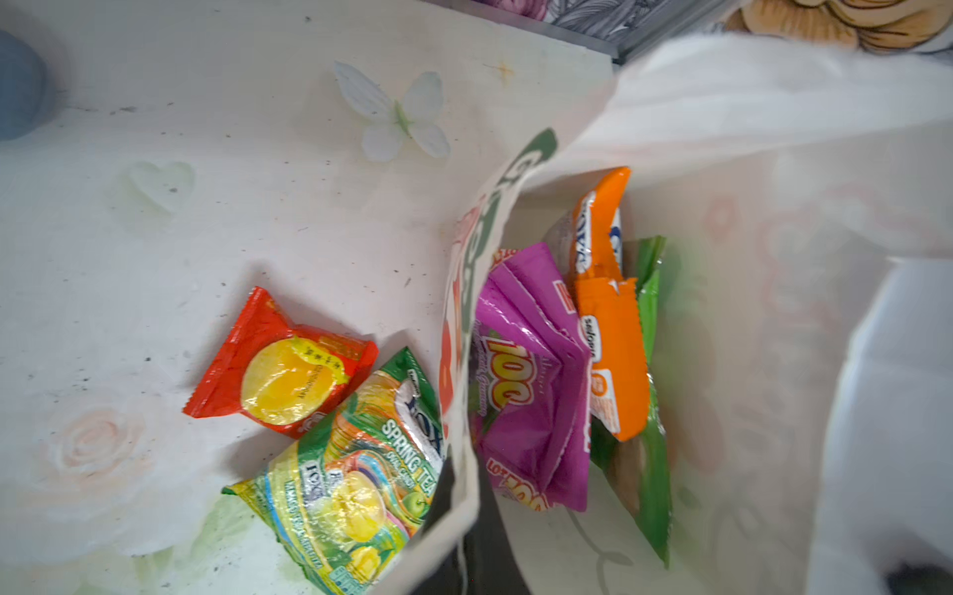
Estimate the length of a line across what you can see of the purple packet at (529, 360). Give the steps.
Actual span ≈ 12.2 cm
Edges: (527, 504), (532, 246)
Span in the image = sqrt((532 - 527)^2 + (504 - 246)^2) = 258 px
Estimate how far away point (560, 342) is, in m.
0.168
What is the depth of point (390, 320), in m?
0.298
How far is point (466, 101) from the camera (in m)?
0.353
